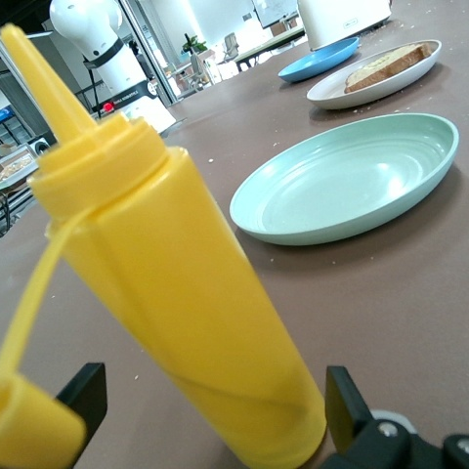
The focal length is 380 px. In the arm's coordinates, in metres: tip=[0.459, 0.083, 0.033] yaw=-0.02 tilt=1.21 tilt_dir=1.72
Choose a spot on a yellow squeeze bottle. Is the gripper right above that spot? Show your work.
Yellow squeeze bottle: pixel (151, 244)
Where the gripper would land: (219, 373)
Error right in the image ≈ 0.025 m (measured parallel to the ground, though from here the point appears left of the landing spot)
Error up in the image ≈ -0.032 m (measured parallel to the ground, though from here the point appears above the landing spot)
Image right, in the arm's axes = (cos(yaw), sin(yaw)) = (cos(-0.02), sin(-0.02)) = (1.000, -0.020)
Image up, in the arm's axes = (-sin(yaw), cos(yaw)) = (0.020, 1.000)
Move = error right × image right + error up × image up = 0.025 × (1.000, -0.020) + (-0.032) × (0.020, 1.000) = (0.024, -0.033) m
Goal = tip + move = (0.459, 0.083) + (0.024, -0.033) = (0.483, 0.050) m
Length of the move = √(0.024² + (-0.033)²) = 0.041 m
Lined up (within 0.02 m)? 0.041 ≥ 0.02, so no
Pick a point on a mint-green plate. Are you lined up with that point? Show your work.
Mint-green plate: pixel (354, 176)
Where the gripper would land: (219, 373)
Error right in the image ≈ 0.109 m
Error up in the image ≈ 0.213 m
Image right, in the arm's axes = (cos(yaw), sin(yaw)) = (cos(-0.02), sin(-0.02)) = (1.000, -0.020)
Image up, in the arm's axes = (-sin(yaw), cos(yaw)) = (0.020, 1.000)
Move = error right × image right + error up × image up = 0.109 × (1.000, -0.020) + 0.213 × (0.020, 1.000) = (0.113, 0.211) m
Goal = tip + move = (0.459, 0.083) + (0.113, 0.211) = (0.572, 0.294) m
Length of the move = √(0.113² + 0.211²) = 0.239 m
Lined up (within 0.02 m)? 0.239 ≥ 0.02, so no
